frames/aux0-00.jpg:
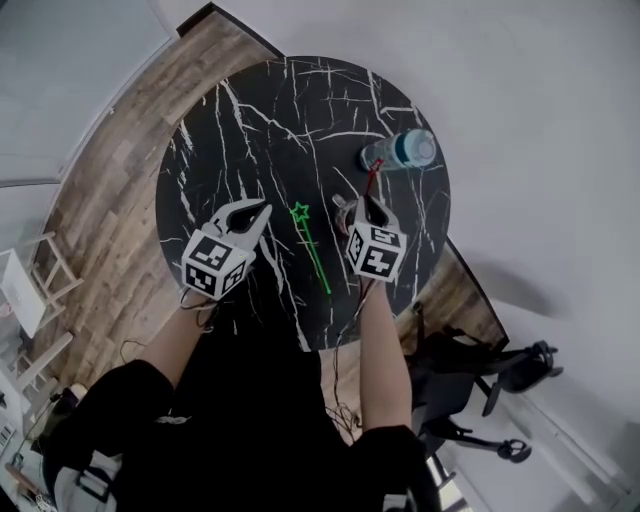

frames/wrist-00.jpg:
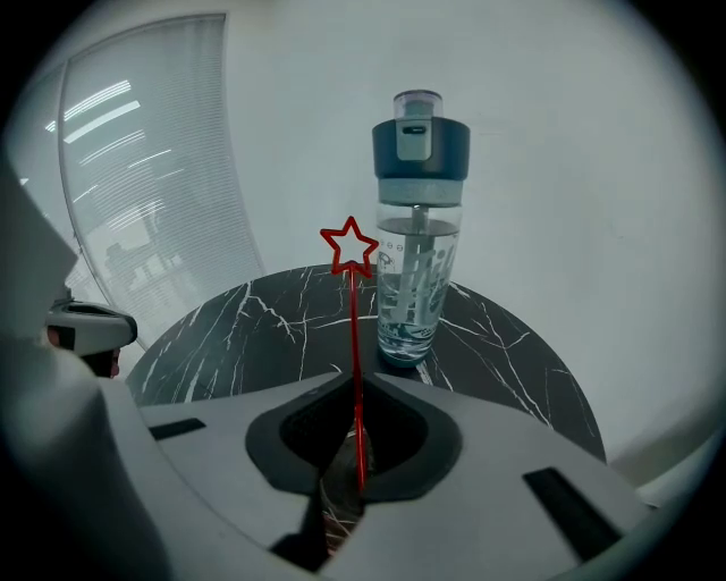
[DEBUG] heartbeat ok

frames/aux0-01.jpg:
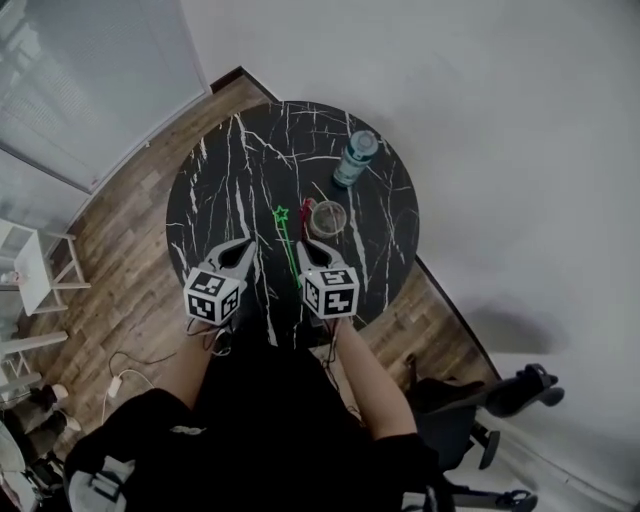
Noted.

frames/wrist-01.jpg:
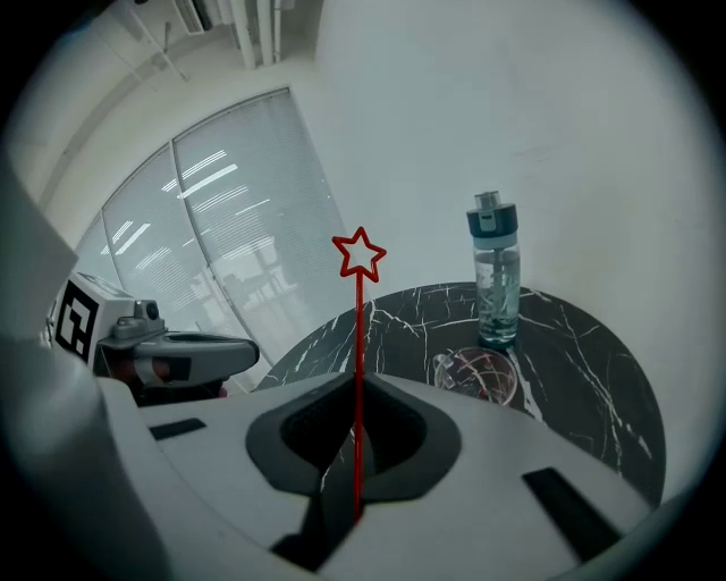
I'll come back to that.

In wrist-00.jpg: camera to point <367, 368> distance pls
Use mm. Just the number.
211
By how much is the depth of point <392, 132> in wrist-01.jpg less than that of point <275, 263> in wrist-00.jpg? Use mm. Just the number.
456
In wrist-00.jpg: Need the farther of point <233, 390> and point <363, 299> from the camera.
point <363, 299>
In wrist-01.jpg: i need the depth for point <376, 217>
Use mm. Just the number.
959
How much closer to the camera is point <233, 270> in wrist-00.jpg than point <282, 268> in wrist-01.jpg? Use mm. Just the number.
255
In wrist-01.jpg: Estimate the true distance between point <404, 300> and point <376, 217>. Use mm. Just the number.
613
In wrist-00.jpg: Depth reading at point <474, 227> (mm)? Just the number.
337
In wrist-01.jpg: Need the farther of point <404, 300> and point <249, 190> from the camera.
point <249, 190>
